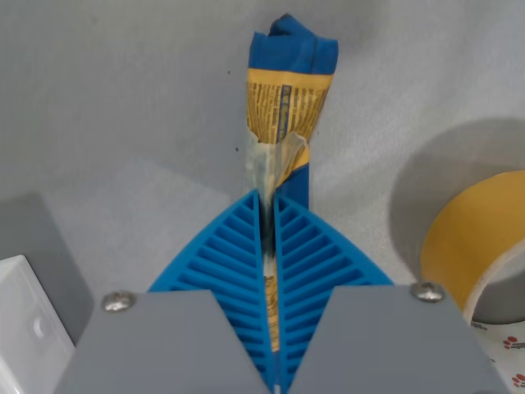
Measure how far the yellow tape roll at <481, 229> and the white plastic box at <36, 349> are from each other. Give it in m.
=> ~0.188 meters
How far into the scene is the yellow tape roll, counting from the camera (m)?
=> Approximately 0.196 meters.
